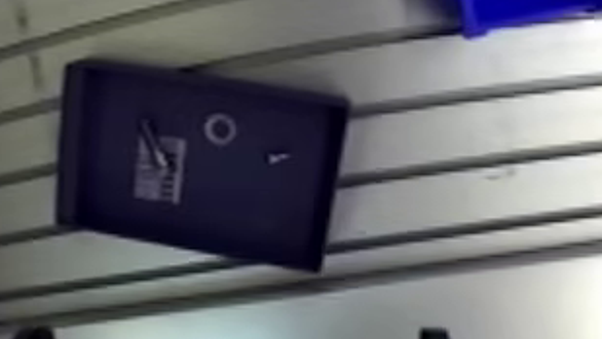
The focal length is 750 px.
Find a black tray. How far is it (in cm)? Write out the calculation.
Position in the image: (195, 154)
Endpoints: (180, 246), (209, 77)
Apparent size = sqrt((209 - 180)^2 + (246 - 77)^2) = 171 px
Actual size ≈ 13.0 cm
Depth = focal length * actual size / apparent size = 750 * 13.0 / 171 = 57.0 cm
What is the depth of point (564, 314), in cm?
56.8
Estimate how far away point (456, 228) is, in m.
0.563
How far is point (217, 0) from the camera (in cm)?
50.8
